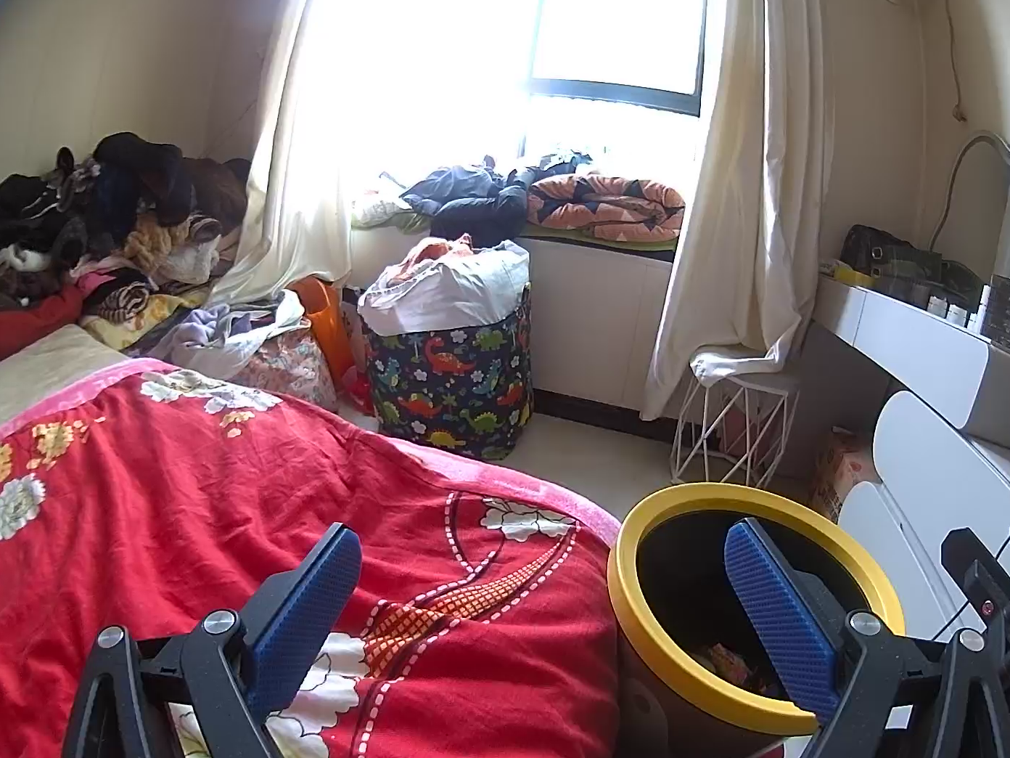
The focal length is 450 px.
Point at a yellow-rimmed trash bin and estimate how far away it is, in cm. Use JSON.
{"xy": [689, 727], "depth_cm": 24.6}
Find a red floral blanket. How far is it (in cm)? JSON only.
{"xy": [456, 708], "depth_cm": 20.2}
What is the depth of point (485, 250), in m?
1.30
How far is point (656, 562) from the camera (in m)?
0.38
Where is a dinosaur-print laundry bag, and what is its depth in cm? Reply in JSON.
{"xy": [456, 390], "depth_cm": 121.9}
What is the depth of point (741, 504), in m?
0.40
